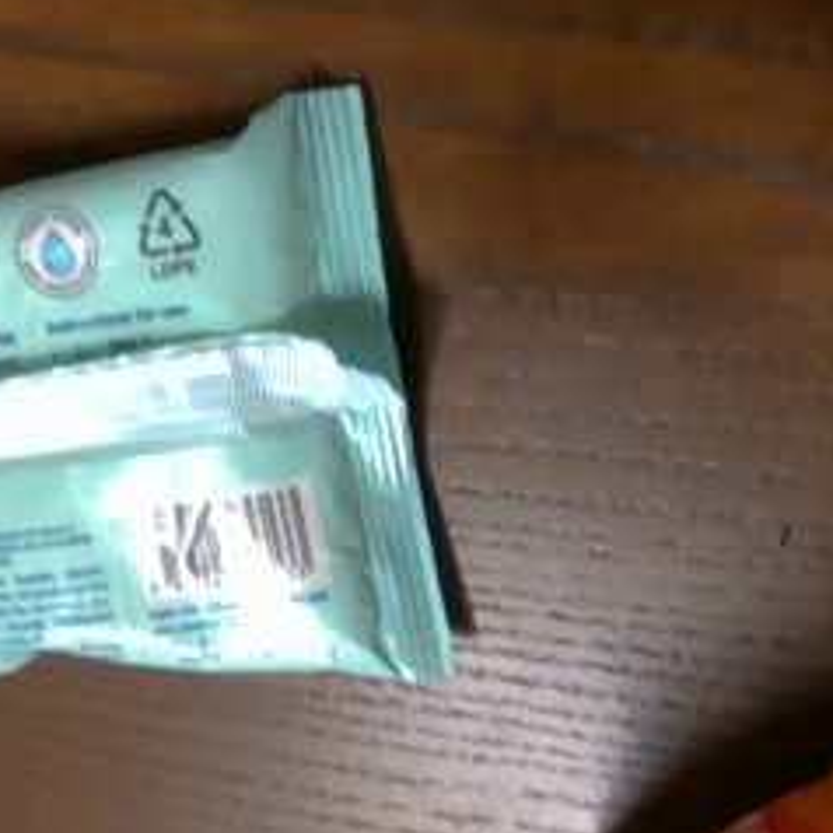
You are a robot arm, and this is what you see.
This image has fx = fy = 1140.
When grasped by the same hand, would the barcode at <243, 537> stick out less far from the fingers than the teal packet at <148, 509>?
1: no 2: yes
=> 2
Pushing the teal packet at <148, 509> from its left side in the image, would it travel toward the middle or the edge of the photo?
1: the middle 2: the edge
=> 1
Is it false that the barcode sits left of the photo's centre?
1: no 2: yes
=> 1
If the teal packet at <148, 509> and the barcode were each packed in a box cut exactly to size, which box would the barcode go into, the smaller box or the bigger box?
1: the bigger box 2: the smaller box
=> 2
